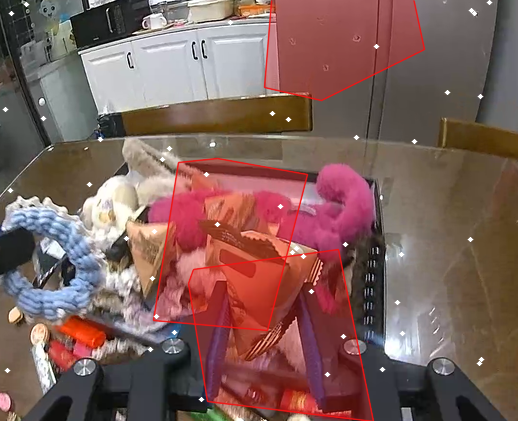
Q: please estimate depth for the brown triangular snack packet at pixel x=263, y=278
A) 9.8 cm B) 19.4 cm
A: A)
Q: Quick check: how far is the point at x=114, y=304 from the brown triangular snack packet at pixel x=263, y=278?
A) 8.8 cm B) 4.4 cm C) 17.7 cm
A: C)
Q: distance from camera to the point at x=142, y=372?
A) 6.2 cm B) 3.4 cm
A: A)
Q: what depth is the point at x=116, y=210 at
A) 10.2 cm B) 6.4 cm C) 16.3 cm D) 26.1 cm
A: D)
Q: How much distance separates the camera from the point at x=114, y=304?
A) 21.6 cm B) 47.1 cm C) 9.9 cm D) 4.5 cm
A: A)
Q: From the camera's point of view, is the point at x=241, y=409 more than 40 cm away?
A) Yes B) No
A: B)
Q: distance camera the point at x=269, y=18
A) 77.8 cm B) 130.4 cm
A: B)
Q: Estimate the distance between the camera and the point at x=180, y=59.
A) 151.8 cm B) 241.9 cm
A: A)
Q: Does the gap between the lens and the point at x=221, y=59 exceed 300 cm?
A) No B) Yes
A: A)
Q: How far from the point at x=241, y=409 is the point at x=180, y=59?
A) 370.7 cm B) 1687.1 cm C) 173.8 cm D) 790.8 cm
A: C)
